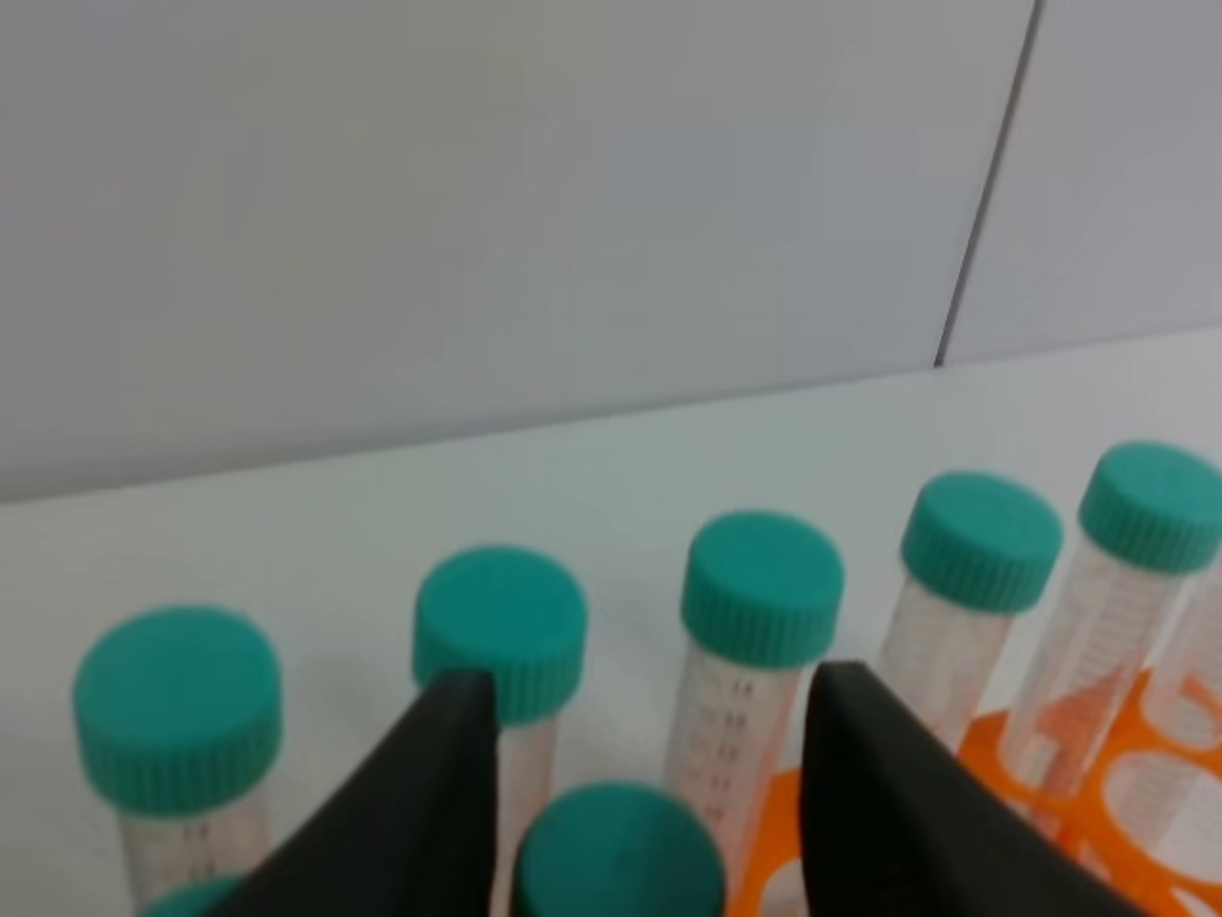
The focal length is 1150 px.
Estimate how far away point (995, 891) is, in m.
0.08
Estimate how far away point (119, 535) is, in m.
0.29
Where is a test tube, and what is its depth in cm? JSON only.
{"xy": [619, 851], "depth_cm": 9.0}
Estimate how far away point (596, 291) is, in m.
0.36
